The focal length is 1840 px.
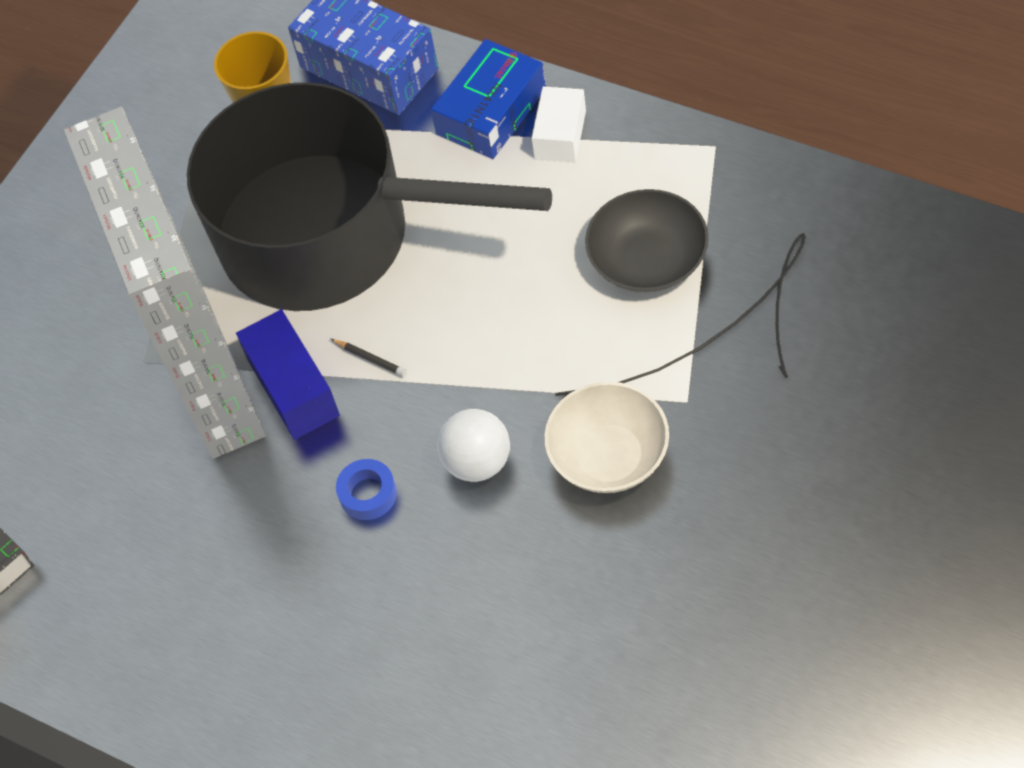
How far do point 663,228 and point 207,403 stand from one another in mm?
486

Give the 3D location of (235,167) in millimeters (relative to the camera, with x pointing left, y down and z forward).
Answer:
(283, -221, 1879)

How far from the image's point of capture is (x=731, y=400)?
67.92 inches

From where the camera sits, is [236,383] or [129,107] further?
[129,107]

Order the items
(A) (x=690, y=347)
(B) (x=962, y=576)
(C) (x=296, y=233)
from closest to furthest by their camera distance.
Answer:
(B) (x=962, y=576), (A) (x=690, y=347), (C) (x=296, y=233)

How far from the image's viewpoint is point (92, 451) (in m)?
1.769

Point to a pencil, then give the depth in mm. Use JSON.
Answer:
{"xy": [372, 358], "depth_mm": 1779}

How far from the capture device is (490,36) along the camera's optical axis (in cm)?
283.5

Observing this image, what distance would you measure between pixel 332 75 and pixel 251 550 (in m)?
0.552

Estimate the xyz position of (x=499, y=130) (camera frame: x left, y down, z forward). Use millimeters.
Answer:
(13, -259, 1880)

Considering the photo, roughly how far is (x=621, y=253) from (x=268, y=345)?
1.178ft

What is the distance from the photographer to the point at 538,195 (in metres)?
1.690

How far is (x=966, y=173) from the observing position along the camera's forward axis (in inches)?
102.86

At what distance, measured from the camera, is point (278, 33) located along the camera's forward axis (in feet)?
6.623

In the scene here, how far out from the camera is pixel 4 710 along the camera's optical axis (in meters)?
1.252

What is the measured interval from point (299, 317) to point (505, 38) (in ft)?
3.701

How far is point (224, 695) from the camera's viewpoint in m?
1.626

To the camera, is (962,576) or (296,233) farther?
(296,233)
